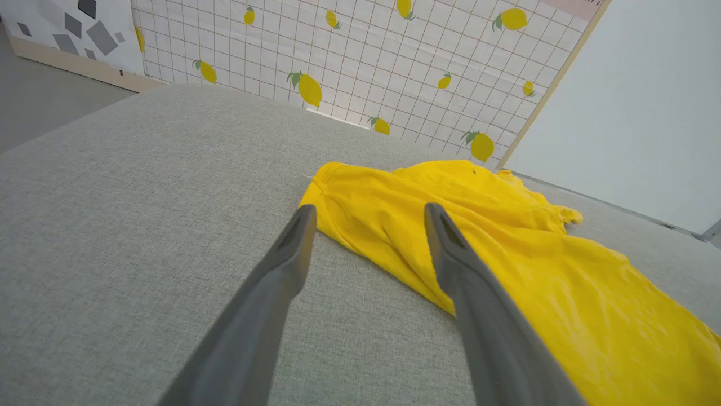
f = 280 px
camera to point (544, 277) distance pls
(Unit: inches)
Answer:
8.8in.
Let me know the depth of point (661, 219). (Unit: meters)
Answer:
1.143m.
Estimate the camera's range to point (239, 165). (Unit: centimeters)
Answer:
25.0cm.
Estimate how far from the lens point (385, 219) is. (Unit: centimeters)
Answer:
20.0cm.
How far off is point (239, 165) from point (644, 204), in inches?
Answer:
62.5in.
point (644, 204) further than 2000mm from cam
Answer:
No.
